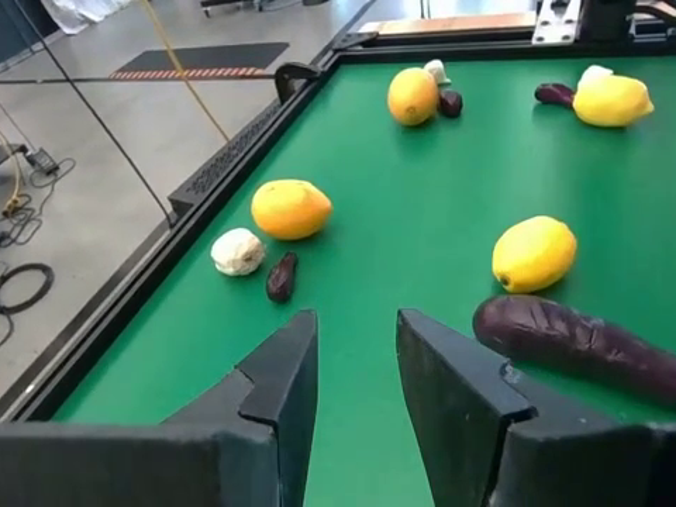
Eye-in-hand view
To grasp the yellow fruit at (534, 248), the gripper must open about 2.4 inches.
